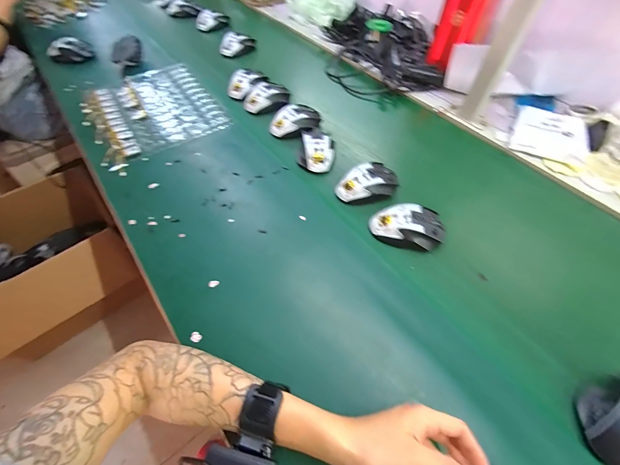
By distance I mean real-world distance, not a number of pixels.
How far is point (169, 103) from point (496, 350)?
0.799m

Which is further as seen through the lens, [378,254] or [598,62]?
[598,62]

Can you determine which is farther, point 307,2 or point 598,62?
point 307,2

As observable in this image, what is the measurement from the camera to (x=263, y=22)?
107.7cm

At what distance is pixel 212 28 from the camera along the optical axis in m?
0.914

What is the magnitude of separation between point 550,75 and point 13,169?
1.668m

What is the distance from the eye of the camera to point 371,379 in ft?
1.150

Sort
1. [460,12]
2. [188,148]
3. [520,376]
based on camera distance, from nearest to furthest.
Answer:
[520,376] < [188,148] < [460,12]

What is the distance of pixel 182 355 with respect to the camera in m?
0.299

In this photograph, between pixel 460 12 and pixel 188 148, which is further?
pixel 460 12

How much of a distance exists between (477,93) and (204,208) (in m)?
0.604

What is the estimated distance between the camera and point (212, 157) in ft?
1.849

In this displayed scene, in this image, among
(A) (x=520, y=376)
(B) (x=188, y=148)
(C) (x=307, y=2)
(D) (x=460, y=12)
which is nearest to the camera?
(A) (x=520, y=376)

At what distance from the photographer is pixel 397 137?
85.3 cm

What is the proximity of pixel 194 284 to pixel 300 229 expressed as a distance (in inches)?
7.32

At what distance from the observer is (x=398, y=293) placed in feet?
1.340

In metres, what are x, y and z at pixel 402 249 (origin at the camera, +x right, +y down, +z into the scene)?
(0.148, 0.027, 0.448)

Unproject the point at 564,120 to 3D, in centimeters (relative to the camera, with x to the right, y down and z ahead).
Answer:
(54.2, -23.7, 59.6)

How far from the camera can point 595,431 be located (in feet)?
1.004

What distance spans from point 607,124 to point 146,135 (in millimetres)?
971

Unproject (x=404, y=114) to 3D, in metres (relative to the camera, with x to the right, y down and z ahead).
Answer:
(0.274, -0.341, 0.812)

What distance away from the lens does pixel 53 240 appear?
1.129 m

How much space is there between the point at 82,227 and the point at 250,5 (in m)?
1.117
